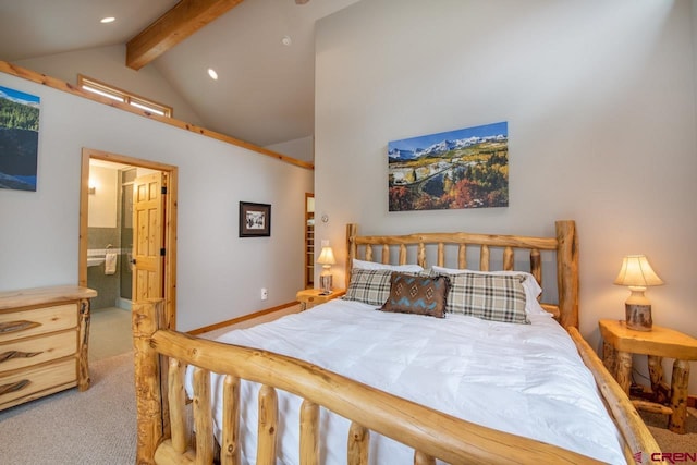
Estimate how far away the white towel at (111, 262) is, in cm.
494.9
